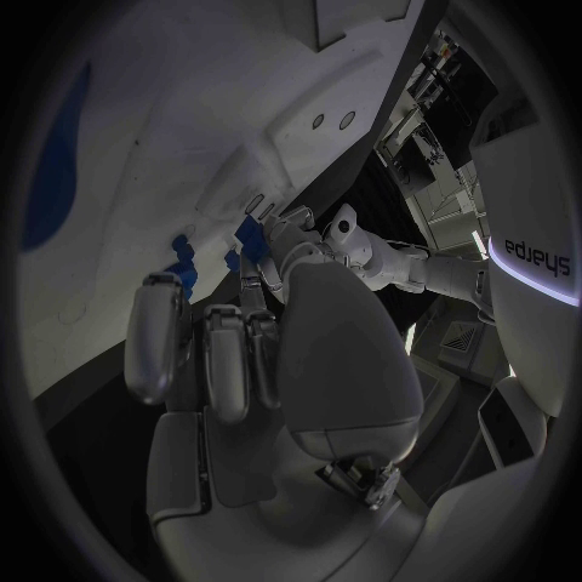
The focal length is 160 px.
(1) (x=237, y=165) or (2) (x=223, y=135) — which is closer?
(2) (x=223, y=135)

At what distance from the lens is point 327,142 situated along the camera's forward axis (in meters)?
0.156

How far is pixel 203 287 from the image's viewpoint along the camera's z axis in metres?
0.256

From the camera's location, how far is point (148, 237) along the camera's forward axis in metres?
0.087

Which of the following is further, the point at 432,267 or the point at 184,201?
the point at 432,267

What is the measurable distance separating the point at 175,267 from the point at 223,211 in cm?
6.6

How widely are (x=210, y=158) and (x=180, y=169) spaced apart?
21 millimetres

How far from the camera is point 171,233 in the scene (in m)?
0.106

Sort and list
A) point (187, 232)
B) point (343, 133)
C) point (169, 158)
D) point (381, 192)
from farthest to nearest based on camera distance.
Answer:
point (381, 192) → point (343, 133) → point (187, 232) → point (169, 158)

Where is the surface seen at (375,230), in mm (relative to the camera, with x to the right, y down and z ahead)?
(852, -456, 1399)

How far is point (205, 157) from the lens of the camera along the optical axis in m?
0.081

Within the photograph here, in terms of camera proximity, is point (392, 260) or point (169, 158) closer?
point (169, 158)

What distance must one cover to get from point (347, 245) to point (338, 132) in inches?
6.85

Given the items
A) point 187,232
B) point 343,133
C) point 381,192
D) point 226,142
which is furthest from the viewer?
point 381,192

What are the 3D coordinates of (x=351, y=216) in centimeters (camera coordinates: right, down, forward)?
(11.5, -10.6, 26.8)

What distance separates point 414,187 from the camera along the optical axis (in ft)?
4.027

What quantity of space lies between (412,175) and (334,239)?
1.723 meters

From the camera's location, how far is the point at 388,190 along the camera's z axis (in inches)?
49.95

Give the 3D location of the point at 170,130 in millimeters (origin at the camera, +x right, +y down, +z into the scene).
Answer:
(-54, -60, 50)

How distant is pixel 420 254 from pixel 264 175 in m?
0.537

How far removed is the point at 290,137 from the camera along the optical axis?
0.110m

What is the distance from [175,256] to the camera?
131 millimetres

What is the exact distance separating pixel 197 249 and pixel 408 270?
0.544 m
